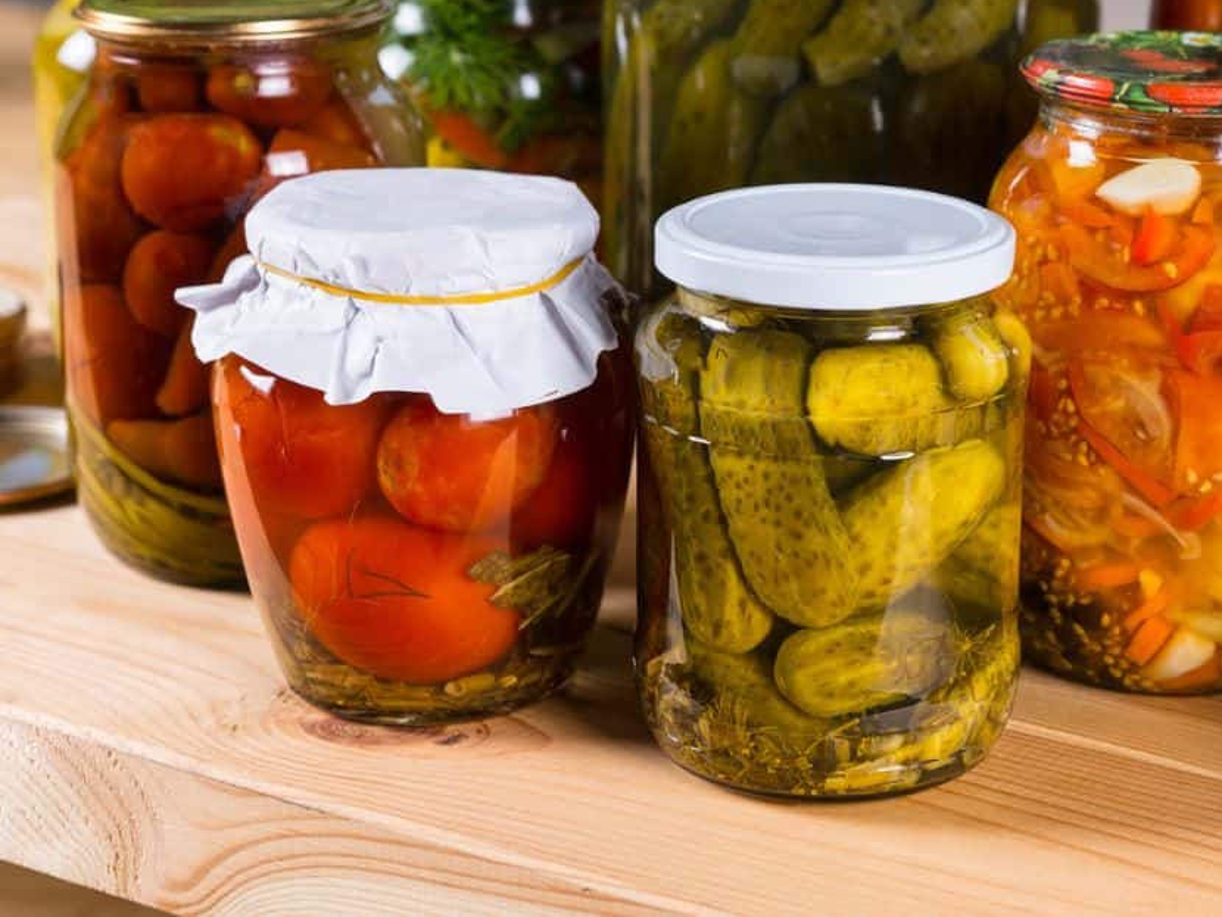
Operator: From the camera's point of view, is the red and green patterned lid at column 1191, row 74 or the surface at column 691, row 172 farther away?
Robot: The surface at column 691, row 172 is further away.
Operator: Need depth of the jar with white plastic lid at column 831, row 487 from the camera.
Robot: Close to 28.2 in.
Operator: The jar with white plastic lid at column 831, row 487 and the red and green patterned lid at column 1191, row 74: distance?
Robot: They're about 5.5 in apart.
